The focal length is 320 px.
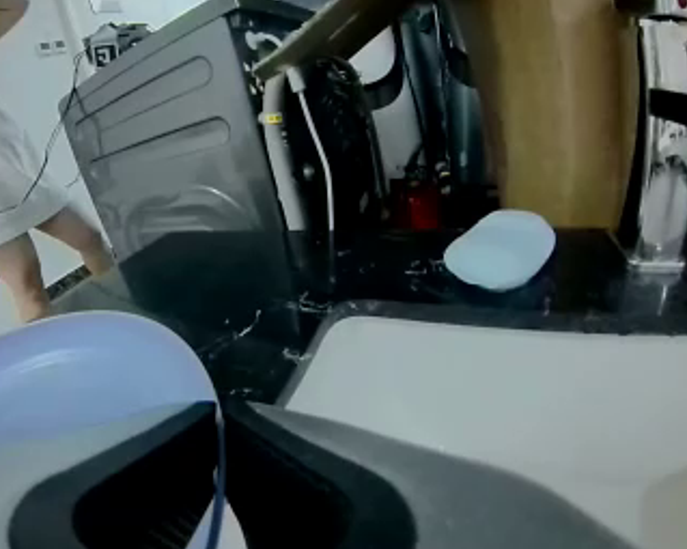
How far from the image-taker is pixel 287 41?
0.224 metres

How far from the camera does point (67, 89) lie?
1.322 m

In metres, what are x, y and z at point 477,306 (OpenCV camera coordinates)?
(0.081, 0.020, 0.207)

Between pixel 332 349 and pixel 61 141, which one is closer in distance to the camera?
pixel 332 349

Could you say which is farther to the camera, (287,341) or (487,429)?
(287,341)

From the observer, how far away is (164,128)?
444mm

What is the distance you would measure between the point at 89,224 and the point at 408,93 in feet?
4.157

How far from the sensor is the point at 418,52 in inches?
61.91

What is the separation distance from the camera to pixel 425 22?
4.882 ft

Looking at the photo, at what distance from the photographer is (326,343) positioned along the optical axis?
0.206 meters

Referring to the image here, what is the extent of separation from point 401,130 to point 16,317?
83.71 inches

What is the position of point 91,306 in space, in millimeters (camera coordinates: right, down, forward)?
(-233, 36, 248)

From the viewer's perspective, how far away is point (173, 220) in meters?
0.548

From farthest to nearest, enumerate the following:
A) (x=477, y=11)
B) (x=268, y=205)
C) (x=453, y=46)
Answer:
1. (x=453, y=46)
2. (x=268, y=205)
3. (x=477, y=11)

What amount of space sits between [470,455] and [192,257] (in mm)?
293

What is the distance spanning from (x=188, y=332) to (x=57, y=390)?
96 millimetres

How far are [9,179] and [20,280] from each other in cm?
32.6

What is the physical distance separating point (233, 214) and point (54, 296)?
1.750 m

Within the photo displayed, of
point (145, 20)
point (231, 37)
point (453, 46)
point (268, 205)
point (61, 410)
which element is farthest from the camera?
point (145, 20)

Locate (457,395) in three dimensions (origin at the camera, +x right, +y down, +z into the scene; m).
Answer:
(0.060, 0.061, 0.172)

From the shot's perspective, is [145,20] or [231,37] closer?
[231,37]

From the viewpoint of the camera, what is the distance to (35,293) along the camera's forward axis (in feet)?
2.383

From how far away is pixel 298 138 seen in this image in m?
0.457
